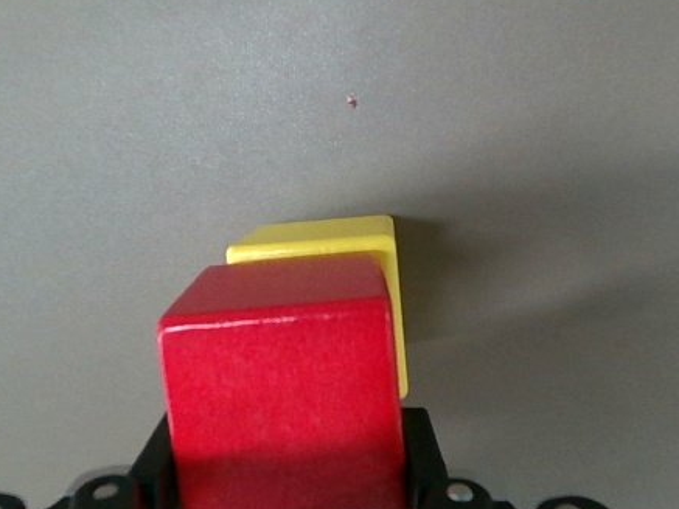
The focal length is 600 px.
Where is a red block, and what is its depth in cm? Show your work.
Position in the image: (277, 346)
Opposite edges: (166, 402), (397, 382)
Span in pixels = √((397 − 166)² + (402 − 382)²) = 232 px
Actual span ≈ 4.9 cm
Depth = focal length × actual span / span in pixels = 600 × 4.9 / 232 = 12.7 cm
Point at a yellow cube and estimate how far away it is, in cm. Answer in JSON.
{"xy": [359, 233], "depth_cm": 18.8}
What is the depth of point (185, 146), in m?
0.221
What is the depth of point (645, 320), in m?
0.217
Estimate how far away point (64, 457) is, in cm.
24.1
